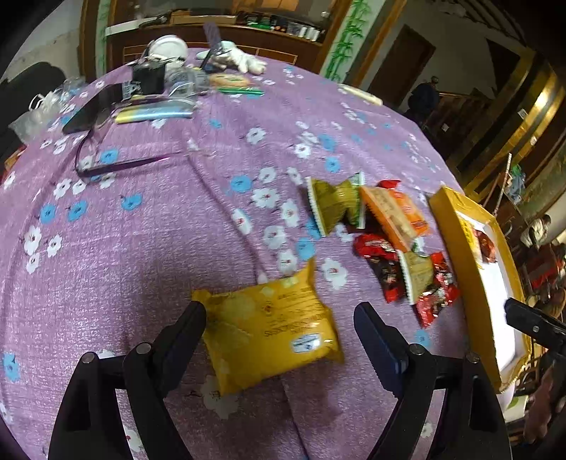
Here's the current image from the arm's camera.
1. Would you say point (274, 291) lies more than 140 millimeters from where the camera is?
No
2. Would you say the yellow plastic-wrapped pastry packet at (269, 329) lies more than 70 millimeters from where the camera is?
Yes
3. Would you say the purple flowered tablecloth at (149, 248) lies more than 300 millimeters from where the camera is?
No
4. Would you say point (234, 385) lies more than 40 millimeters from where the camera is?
Yes
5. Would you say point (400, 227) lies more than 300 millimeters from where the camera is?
No
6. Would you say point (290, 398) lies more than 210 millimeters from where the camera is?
No
